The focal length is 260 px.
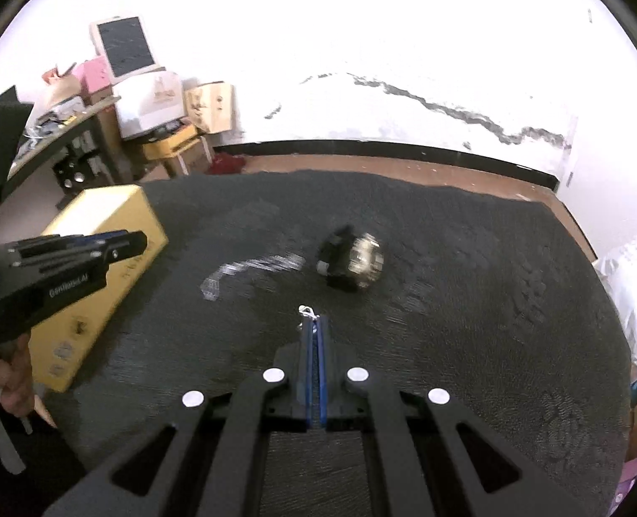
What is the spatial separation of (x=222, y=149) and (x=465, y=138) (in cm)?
166.7

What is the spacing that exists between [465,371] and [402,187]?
31.6 centimetres

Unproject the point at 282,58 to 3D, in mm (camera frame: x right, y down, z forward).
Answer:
(-204, -1173, 1167)

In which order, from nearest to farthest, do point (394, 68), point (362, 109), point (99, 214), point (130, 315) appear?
point (130, 315)
point (99, 214)
point (394, 68)
point (362, 109)

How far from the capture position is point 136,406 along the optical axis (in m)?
0.187

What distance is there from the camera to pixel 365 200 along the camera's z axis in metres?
0.394

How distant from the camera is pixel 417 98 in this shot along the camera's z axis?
1.186 metres

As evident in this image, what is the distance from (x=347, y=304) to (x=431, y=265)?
11.6 centimetres

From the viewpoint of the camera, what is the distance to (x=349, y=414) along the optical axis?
2.56 inches

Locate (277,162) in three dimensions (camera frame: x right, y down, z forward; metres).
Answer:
(-0.263, -0.620, 1.577)

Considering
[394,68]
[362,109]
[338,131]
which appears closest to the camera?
[394,68]

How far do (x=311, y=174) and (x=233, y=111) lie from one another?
142.6 cm

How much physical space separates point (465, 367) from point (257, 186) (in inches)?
16.95

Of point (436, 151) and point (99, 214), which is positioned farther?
point (436, 151)

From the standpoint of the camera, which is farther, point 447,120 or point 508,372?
point 447,120

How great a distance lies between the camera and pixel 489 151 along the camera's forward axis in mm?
1248

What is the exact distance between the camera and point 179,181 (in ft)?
1.767

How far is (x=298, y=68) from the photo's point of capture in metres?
1.205

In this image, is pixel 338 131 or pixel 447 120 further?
pixel 338 131

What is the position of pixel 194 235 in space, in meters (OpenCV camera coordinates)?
(-0.196, -0.037, 0.373)

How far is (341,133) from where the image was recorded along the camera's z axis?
1.467 m

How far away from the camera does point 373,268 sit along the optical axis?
0.878 feet

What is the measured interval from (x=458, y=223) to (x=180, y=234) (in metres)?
0.438
